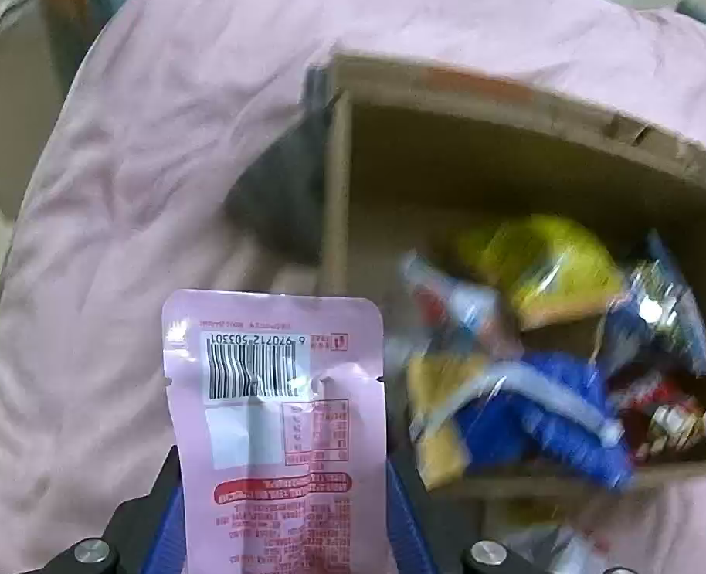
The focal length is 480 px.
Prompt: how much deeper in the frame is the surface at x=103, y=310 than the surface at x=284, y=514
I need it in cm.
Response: approx. 17.9 centimetres

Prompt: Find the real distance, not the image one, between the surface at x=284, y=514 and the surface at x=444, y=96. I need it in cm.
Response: approx. 37.7 centimetres

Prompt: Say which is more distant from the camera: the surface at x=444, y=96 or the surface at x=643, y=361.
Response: the surface at x=444, y=96

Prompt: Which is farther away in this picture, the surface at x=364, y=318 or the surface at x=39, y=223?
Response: the surface at x=39, y=223

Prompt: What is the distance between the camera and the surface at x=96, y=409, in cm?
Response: approx. 24.2 centimetres

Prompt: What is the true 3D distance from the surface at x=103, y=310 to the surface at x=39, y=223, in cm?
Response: approx. 9.6 centimetres

